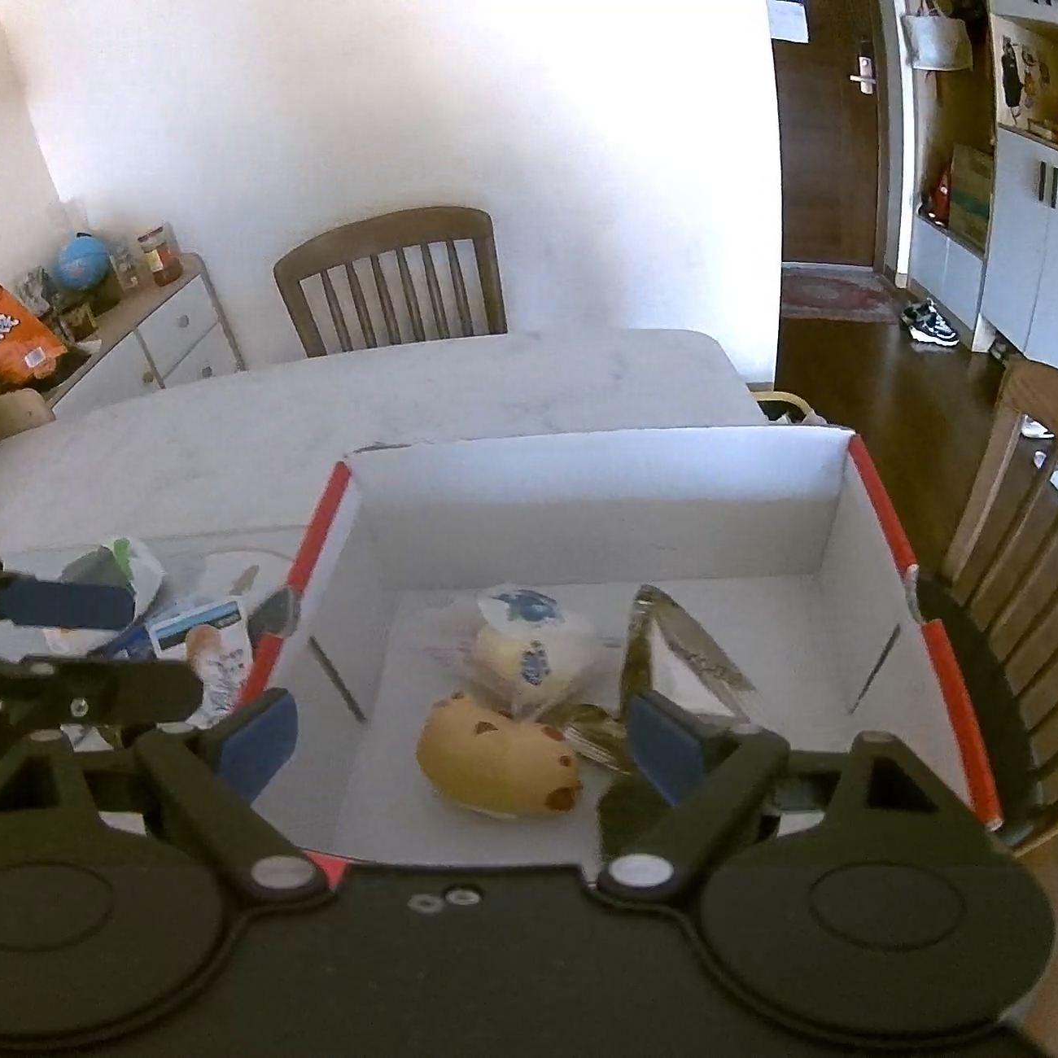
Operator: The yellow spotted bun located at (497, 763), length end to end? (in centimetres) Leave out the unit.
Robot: 7.7
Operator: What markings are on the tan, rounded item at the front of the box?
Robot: It has dark reddish-brown spots on its surface.
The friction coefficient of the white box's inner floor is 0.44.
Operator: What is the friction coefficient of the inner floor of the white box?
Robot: The friction coefficient of the box's inner floor is 0.44.
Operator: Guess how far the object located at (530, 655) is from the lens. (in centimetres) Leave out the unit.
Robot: 28.2
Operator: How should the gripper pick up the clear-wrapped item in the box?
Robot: Gently, without squeezing it hard.
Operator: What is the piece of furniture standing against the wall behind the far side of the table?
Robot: It is a wooden chair with a slatted back.
